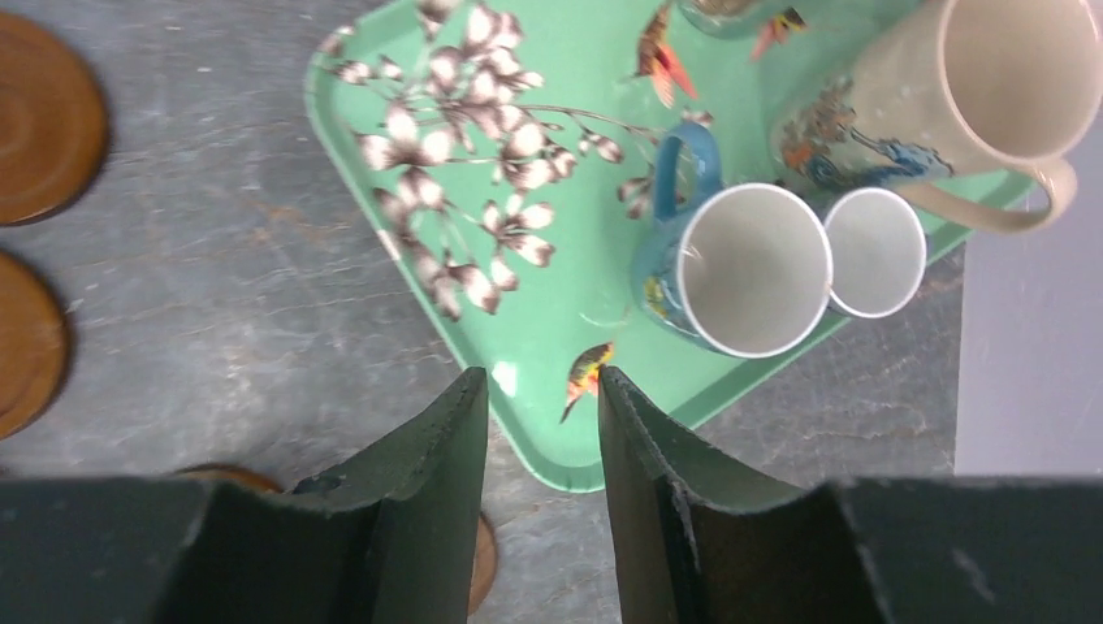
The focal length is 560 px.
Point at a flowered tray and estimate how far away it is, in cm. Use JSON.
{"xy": [488, 116], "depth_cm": 34.0}
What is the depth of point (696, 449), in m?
0.090
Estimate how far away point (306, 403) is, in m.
0.327
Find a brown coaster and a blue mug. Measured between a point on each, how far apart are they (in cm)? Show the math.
Brown coaster: at (51, 100), depth ≈ 29.0 cm
Blue mug: at (732, 267), depth ≈ 34.1 cm
Difference across the image ≈ 38.0 cm
Depth difference = 34.1 - 29.0 = 5.1 cm
Distance = √(difference across the image² + depth difference²) = √(38.0² + 5.1²) = 38.3 cm
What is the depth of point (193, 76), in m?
0.311
